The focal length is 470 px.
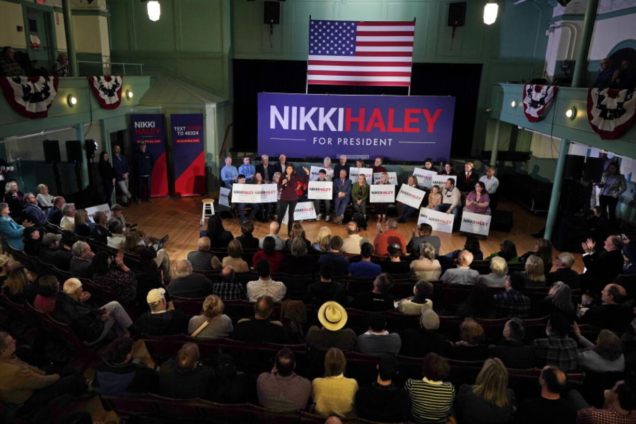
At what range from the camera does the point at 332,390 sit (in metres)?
3.42

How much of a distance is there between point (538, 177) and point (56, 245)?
1197 centimetres

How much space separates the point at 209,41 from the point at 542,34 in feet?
30.7

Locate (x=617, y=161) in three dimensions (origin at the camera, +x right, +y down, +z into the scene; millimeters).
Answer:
(6384, -1072, 9914)

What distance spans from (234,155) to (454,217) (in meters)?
6.89

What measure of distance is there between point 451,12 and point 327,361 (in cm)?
1211

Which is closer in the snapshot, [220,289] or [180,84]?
[220,289]

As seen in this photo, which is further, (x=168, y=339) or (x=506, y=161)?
(x=506, y=161)

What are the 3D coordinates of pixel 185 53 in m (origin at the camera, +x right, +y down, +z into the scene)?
(-3.77, -4.53, 13.27)

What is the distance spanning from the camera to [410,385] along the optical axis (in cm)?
349

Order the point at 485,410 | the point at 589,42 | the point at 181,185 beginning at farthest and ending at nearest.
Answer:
the point at 181,185, the point at 589,42, the point at 485,410

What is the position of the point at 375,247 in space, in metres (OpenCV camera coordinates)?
(0.86, 0.53, 6.95)

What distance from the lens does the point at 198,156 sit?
12.2m

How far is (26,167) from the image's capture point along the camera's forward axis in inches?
428

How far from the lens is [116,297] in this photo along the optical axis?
532 cm

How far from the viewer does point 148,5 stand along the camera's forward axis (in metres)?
9.09

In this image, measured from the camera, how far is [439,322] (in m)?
4.24

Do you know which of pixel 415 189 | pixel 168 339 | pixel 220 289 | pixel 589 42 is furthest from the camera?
pixel 415 189

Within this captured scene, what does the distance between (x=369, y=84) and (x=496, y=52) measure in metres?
4.60

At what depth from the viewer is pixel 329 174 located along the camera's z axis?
34.4ft

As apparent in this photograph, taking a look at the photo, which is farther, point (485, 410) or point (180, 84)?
point (180, 84)

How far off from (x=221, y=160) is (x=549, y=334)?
10.4 m

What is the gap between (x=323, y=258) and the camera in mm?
5801
